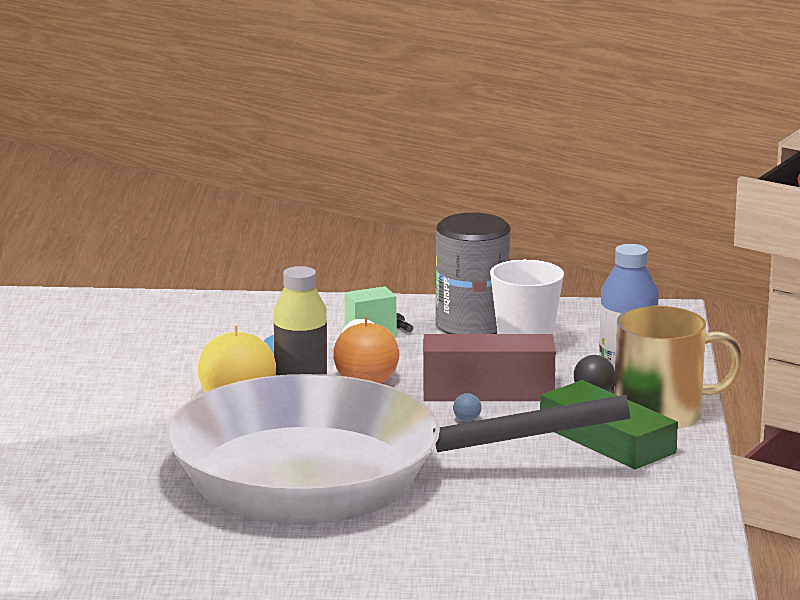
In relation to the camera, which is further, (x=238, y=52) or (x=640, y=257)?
(x=238, y=52)

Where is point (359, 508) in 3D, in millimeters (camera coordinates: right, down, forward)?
(-34, 177, 2165)

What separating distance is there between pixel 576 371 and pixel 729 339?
149 millimetres

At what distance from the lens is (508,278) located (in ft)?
8.241

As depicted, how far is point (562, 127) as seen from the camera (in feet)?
16.727

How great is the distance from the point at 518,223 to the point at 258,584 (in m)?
3.211

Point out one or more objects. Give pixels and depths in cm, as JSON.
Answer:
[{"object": "mug", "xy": [668, 361], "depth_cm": 231.5}, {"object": "can", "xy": [468, 271], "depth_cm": 251.2}]

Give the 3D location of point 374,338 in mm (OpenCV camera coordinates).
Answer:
(-24, 36, 2404)

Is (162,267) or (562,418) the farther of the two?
(162,267)

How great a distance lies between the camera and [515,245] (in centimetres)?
525.0

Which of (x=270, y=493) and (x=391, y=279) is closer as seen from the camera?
(x=270, y=493)

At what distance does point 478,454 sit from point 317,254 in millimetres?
2969

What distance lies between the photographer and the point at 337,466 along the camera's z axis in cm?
225.7

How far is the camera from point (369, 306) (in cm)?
251.9

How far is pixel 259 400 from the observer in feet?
7.646

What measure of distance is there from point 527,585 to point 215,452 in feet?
1.185

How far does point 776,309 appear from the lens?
4086 millimetres

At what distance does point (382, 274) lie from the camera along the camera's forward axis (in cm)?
513.7
